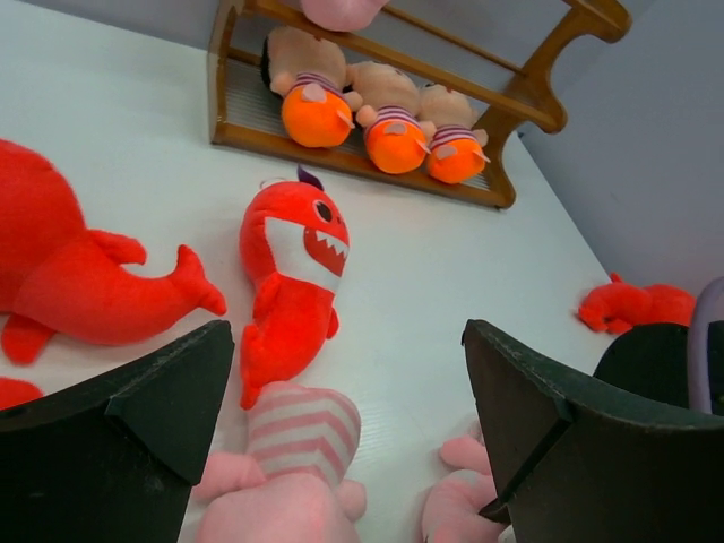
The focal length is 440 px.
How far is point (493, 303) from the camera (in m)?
0.614
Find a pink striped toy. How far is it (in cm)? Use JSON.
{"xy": [279, 492], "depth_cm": 27.8}
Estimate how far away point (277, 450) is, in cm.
30.4
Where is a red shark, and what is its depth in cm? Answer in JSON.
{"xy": [292, 236], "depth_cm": 37.9}
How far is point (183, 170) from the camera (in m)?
0.478
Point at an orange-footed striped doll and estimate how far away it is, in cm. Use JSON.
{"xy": [396, 140], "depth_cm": 55.6}
